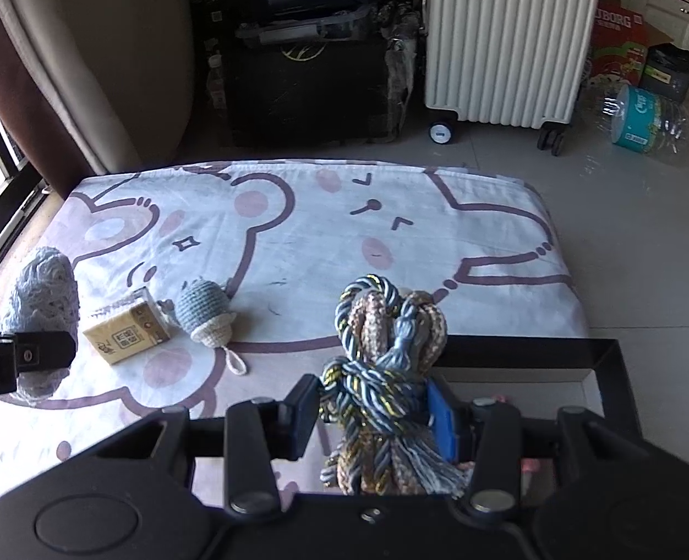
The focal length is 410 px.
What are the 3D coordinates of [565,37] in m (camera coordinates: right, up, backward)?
(0.442, 0.504, -0.644)

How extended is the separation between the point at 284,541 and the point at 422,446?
7.9cm

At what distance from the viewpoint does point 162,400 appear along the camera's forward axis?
0.328 m

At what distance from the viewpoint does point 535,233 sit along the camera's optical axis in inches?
17.31

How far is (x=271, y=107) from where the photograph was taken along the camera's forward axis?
0.799 m

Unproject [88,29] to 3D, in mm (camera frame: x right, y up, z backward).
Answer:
(-392, 371, -439)

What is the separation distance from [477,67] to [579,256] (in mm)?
440

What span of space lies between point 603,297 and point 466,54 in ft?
1.795

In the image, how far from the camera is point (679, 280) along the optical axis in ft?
1.933

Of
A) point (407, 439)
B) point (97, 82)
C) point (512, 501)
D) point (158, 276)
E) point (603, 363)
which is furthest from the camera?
point (97, 82)

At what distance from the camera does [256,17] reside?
2.550ft

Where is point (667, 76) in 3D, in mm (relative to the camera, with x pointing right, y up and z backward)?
(949, 621, -825)

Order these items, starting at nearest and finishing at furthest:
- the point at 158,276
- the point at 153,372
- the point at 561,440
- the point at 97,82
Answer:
the point at 561,440 < the point at 153,372 < the point at 158,276 < the point at 97,82

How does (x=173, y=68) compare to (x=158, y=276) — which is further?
(x=173, y=68)

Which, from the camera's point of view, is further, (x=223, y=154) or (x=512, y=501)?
(x=223, y=154)

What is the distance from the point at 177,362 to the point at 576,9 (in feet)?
2.955

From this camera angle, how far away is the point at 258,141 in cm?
85.3

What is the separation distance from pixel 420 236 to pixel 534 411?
0.225m

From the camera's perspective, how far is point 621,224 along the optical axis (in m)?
0.692

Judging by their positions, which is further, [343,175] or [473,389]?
[343,175]

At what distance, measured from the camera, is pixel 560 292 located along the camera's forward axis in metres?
0.383

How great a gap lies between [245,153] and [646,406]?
2.930 feet

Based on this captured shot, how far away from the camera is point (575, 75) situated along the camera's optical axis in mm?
703
